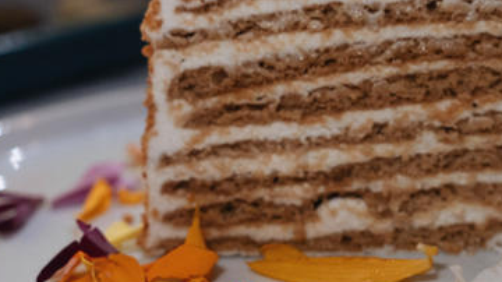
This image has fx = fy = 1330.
> Looking at this photo, what's the depth of the small orange petal crumb near <338, 268>?
279 mm
> Tell me the distance from the viewpoint to the slice of layered cake near <374, 76>.
296 mm
> distance from camera to the point at <492, 21>?
294 mm
> Depth reading at the point at <186, 57>?
291 mm
> camera to the point at <251, 109> distance pls
298 mm
